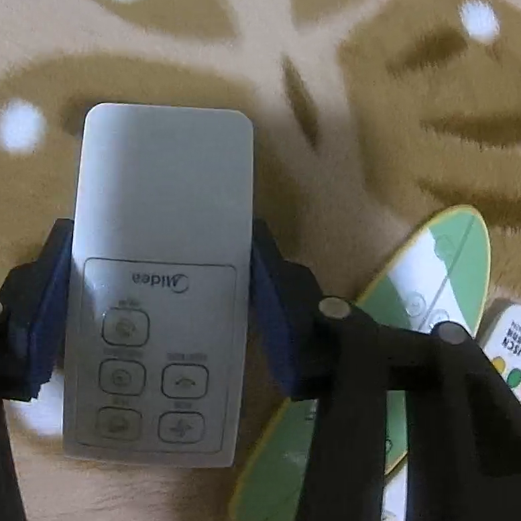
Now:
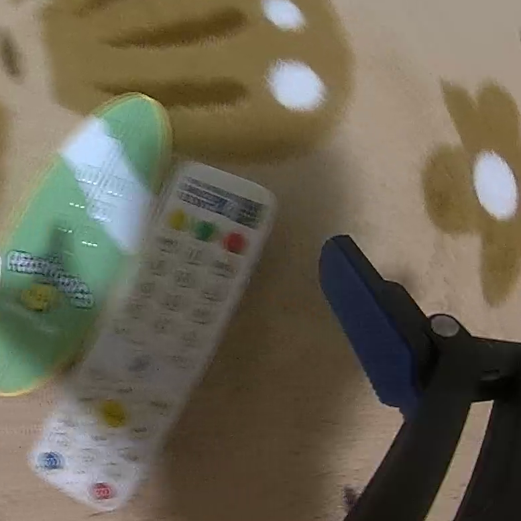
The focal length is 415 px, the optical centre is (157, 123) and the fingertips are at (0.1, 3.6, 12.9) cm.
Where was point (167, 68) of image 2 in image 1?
[487, 173]
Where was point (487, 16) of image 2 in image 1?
out of view
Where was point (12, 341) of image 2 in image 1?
[286, 490]
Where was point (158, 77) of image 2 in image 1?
[478, 184]
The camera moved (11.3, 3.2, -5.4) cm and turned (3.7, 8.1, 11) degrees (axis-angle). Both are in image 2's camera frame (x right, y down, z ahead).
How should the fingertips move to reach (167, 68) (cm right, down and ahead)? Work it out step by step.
Same point in image 1: (487, 173)
Lens distortion: too large to triangulate
Estimated depth ≈ 20.0 cm
Right of the camera = (x - centre x) * depth / focal length = (167 - 157) * 20.0 / 415 = 0.5 cm
Down from the camera = (y - centre y) * depth / focal length = (68 - 123) * 20.0 / 415 = -2.7 cm
From the fingertips = (right, down, depth) - fingertips = (0.5, -2.7, 20.0) - (0.1, 3.6, 12.9) = (0.4, -6.3, 7.1) cm
If I closed now, would that point be between the fingertips? no
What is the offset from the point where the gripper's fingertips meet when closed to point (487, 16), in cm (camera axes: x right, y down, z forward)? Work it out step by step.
Same point in image 1: out of view, so can't triangulate
Estimated depth ≈ 20.8 cm
Right of the camera ≈ 22.4 cm
Down from the camera ≈ -7.3 cm
From the fingertips = (right, down, depth) - fingertips = (22.4, -7.3, 20.8) - (0.1, 3.6, 12.9) = (22.3, -10.9, 7.9) cm
If I closed now, would that point be between the fingertips? no
